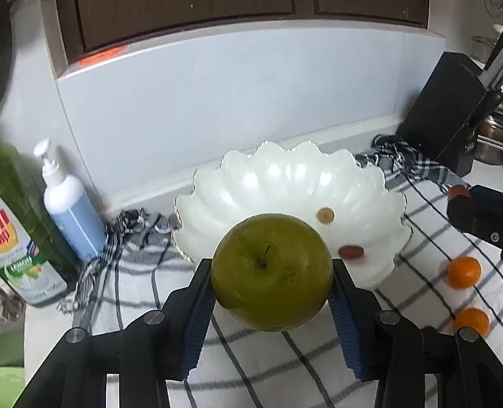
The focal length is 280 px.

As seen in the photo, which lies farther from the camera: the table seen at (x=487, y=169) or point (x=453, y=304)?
The table seen at (x=487, y=169)
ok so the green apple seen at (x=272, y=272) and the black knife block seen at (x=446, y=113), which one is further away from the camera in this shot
The black knife block
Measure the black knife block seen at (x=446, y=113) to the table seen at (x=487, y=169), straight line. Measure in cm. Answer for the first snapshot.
21.0 cm
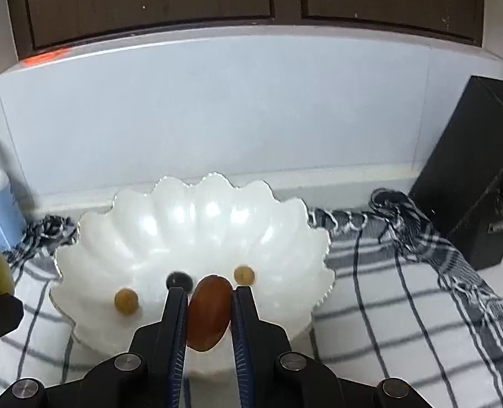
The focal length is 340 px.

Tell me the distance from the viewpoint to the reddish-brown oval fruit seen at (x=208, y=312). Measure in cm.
11.6 cm
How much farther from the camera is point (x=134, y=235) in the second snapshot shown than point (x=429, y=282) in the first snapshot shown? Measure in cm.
11.8 cm
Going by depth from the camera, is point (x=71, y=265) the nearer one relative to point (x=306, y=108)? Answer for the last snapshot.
Yes
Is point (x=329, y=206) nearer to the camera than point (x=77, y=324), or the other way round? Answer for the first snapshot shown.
Point (x=77, y=324)
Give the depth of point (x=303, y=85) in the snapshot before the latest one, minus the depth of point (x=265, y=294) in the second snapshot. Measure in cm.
5.6 cm
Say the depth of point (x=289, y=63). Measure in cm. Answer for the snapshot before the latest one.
37.2 cm
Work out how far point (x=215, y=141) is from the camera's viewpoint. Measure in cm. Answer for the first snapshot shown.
40.5 cm
